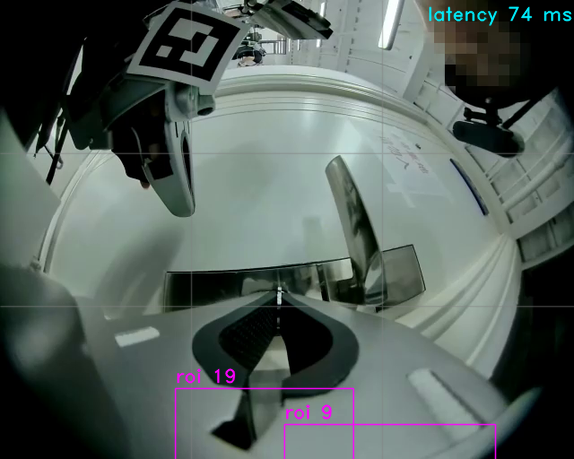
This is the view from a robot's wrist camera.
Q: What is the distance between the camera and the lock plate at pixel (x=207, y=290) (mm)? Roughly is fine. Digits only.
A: 129
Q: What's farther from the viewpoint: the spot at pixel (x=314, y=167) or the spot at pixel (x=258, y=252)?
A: spot at pixel (x=314, y=167)
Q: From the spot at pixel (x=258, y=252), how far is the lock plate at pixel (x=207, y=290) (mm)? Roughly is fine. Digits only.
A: 71
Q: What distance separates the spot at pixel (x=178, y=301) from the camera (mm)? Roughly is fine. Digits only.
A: 120
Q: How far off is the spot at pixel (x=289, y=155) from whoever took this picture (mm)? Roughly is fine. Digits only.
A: 229
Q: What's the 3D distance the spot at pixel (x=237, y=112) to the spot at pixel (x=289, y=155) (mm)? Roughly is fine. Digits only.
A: 288
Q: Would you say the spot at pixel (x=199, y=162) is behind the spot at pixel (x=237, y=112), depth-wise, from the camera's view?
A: no
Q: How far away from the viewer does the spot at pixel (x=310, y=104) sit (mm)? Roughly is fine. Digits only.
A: 373
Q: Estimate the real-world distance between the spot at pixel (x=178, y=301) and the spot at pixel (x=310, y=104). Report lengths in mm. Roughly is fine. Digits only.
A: 606
